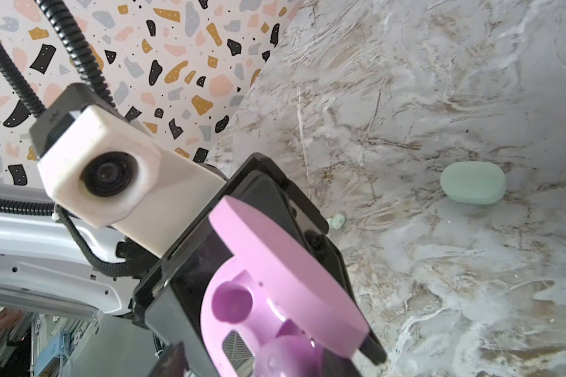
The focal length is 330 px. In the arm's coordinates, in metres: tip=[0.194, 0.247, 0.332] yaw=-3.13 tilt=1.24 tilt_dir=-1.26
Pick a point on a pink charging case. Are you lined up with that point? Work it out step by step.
Pink charging case: at (275, 297)
Where the gripper would land if lowered vertically: (267, 362)
Offset right in the image ≈ 0.016 m
Offset up in the image ≈ 0.011 m
Image right, in the arm's axes = (cos(yaw), sin(yaw)) = (cos(-3.13), sin(-3.13)) = (-1.000, -0.012)
Image up, in the arm's axes = (-sin(yaw), cos(yaw)) = (0.012, -1.000)
Move = offset right × image right + offset up × image up = 0.016 × (-1.000, -0.012) + 0.011 × (0.012, -1.000) = (-0.016, -0.011) m
New position = tip + move = (0.194, 0.247) + (-0.016, -0.011) = (0.178, 0.236) m
Distance to move = √((-0.016)² + (-0.011)²) = 0.019 m
Lined up (within 0.02 m)? 0.019 < 0.02, so yes
